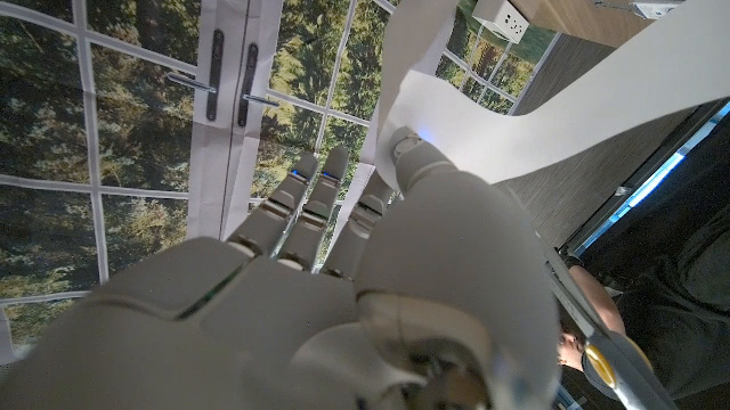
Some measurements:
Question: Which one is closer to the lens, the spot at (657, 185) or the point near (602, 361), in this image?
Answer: The point near (602, 361)

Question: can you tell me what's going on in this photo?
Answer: a pale robot hand reaches out near a curved white object, with window-pane panels showing trees behind it and part of a person off to the side.

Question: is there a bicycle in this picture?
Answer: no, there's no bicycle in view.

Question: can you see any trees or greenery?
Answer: yes, there's greenery showing through the window panes.

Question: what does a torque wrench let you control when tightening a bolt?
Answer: it lets you control how much turning force you put on the bolt.

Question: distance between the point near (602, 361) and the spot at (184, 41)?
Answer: 524 mm

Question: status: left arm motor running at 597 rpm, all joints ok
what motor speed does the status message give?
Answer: 597 rpm

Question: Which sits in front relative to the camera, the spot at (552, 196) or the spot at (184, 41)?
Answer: The spot at (184, 41)

